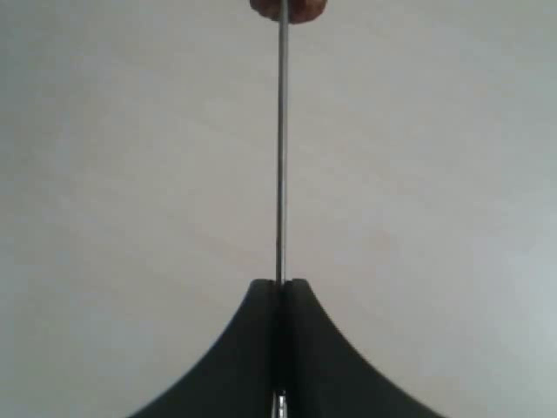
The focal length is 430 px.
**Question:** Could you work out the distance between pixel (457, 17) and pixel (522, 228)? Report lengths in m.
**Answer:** 0.113 m.

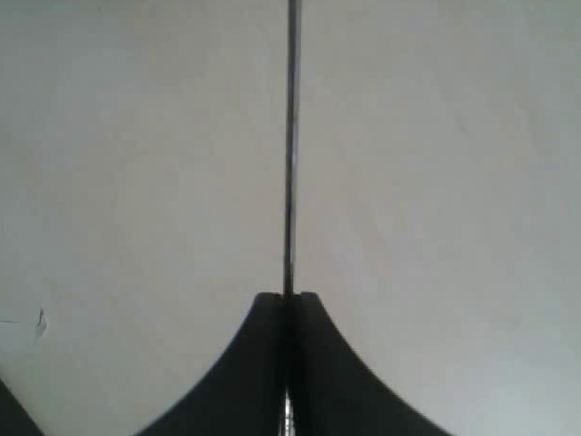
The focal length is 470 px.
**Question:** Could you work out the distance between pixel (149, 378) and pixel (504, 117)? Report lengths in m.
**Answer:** 0.211 m.

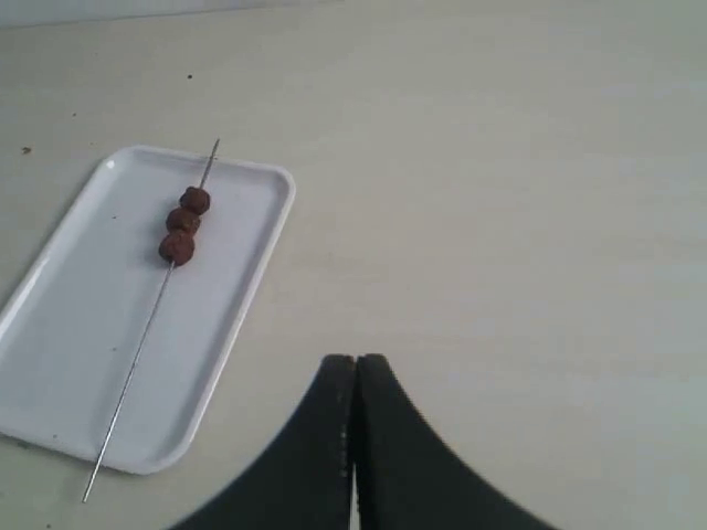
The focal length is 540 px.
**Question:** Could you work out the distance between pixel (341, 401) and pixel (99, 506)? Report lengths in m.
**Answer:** 0.335 m.

